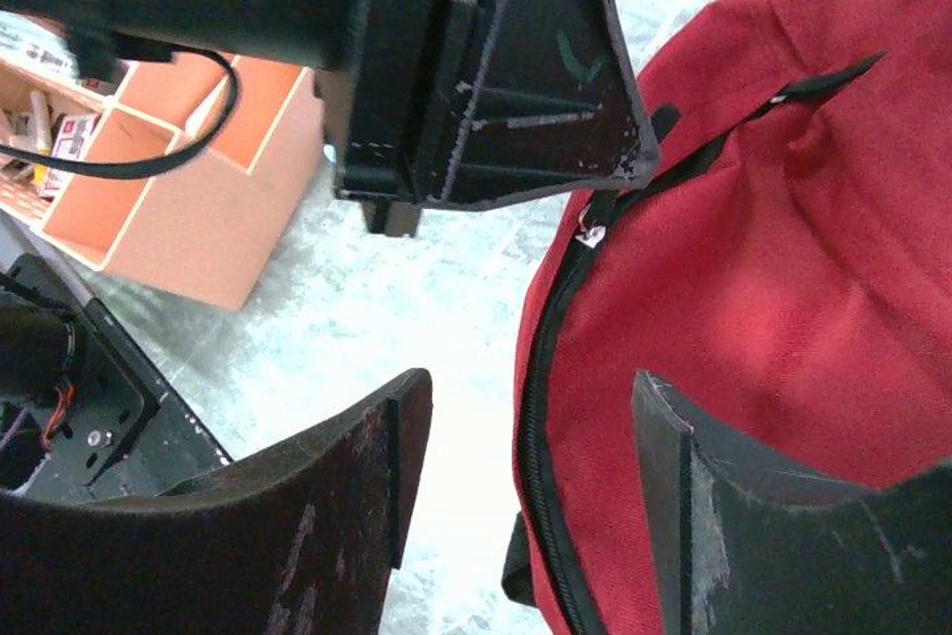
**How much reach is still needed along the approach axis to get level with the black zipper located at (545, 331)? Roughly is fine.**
5 centimetres

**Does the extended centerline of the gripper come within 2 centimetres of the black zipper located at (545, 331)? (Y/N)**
N

